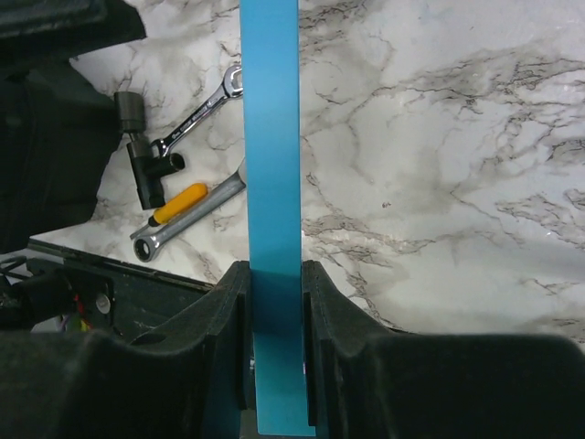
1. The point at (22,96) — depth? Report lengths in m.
That's 0.308 m.
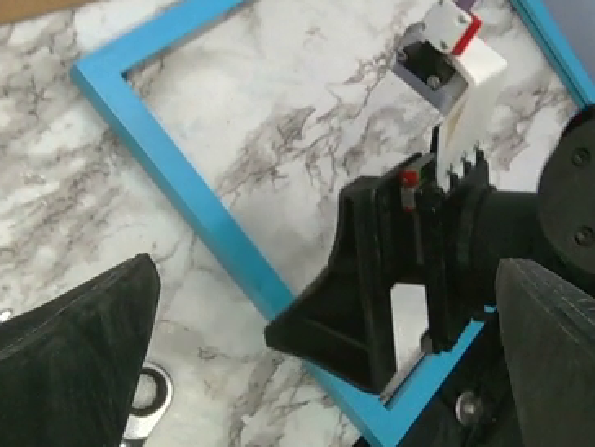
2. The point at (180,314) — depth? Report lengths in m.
That's 0.427 m.
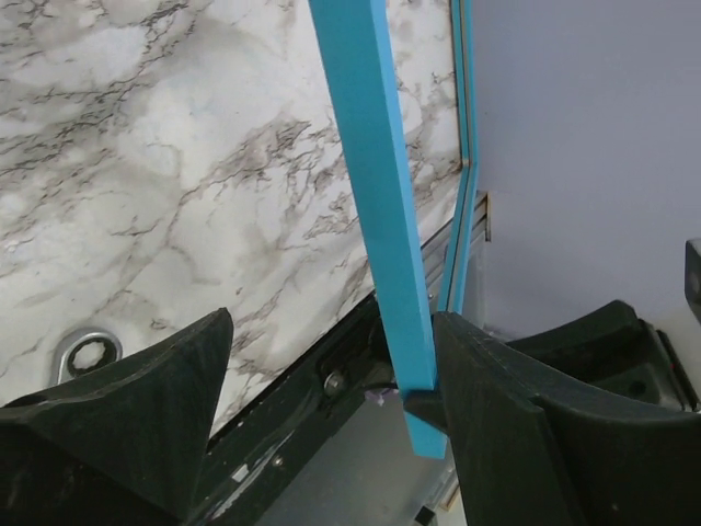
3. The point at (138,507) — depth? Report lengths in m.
That's 0.083 m.
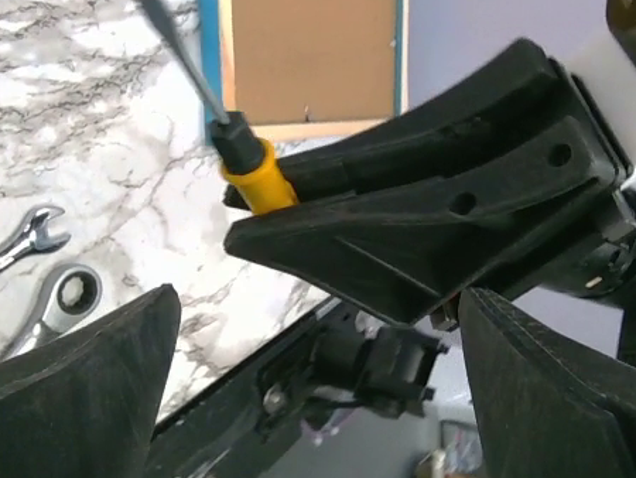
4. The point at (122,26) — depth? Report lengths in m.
That's 0.376 m.
